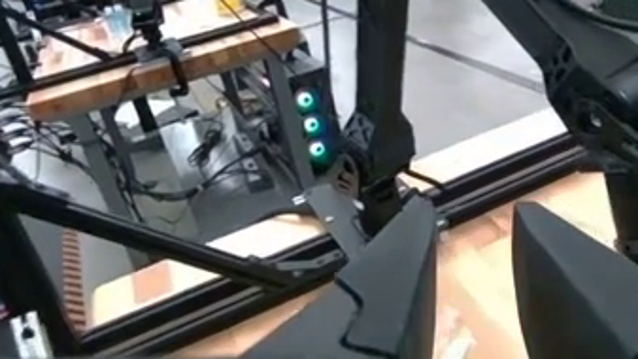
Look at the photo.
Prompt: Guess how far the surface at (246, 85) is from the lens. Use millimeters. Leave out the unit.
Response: 2803

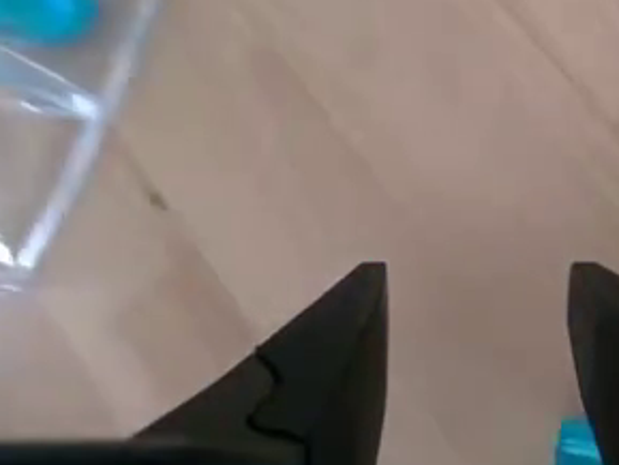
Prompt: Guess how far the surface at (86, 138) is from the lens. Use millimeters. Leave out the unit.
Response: 189

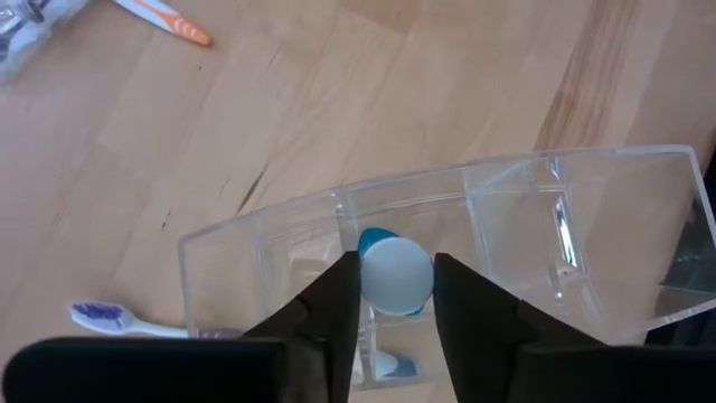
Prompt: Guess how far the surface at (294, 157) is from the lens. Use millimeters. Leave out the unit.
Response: 207

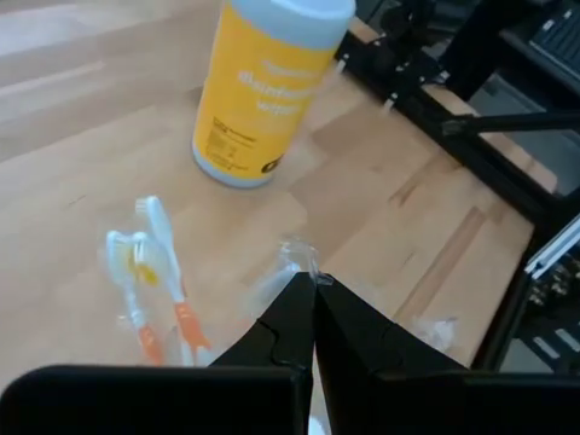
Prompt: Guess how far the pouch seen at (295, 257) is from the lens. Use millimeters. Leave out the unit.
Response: 421

